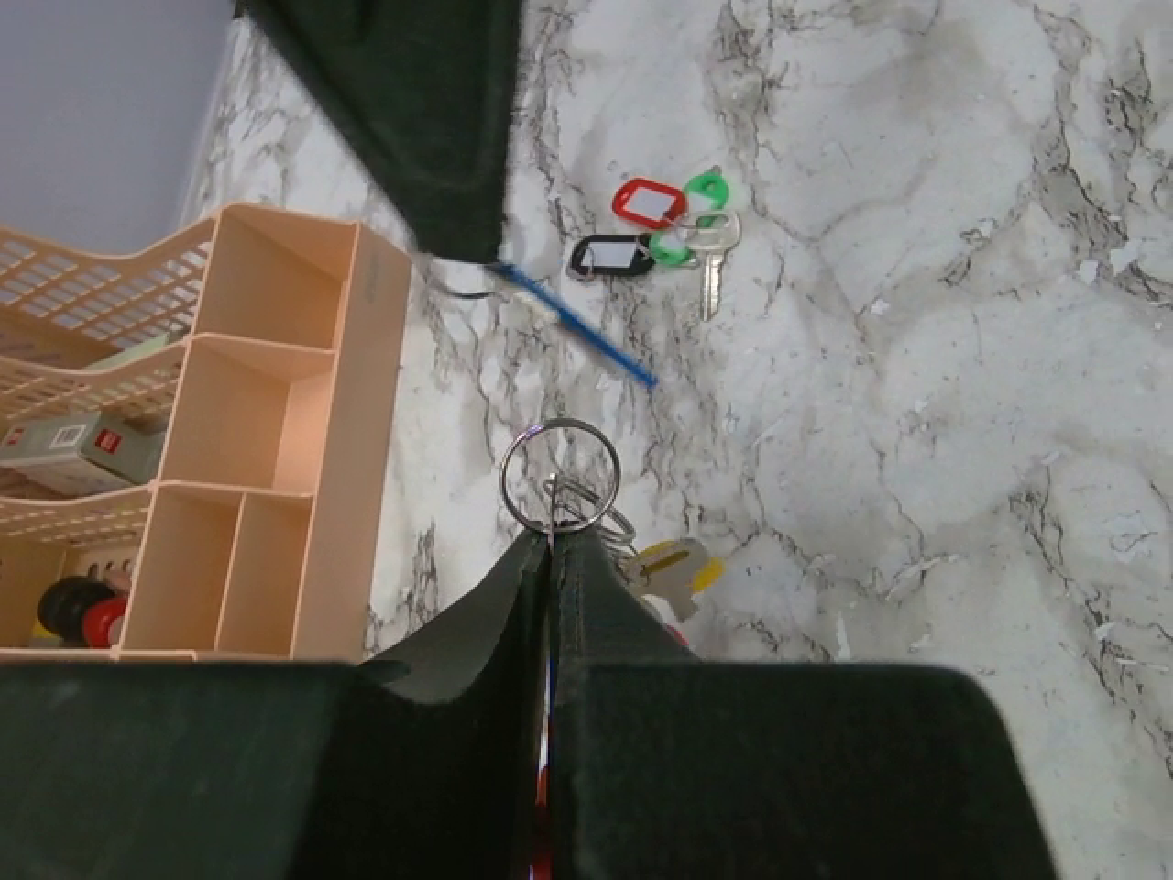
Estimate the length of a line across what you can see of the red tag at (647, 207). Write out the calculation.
True size ≈ 2.3 cm
Opposite edges: (642, 226), (656, 182)
Size in pixels = √((656 - 642)² + (226 - 182)²) = 46 px
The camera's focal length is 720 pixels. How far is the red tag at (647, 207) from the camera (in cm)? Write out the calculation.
Depth = focal length × true size / size in pixels = 720 × 2.3 / 46 = 36.0 cm
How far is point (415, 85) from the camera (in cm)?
10.6
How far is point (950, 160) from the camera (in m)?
0.28
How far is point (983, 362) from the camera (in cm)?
25.2
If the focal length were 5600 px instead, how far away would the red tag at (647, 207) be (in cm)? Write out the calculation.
Depth = focal length × true size / size in pixels = 5600 × 2.3 / 46 = 280.0 cm
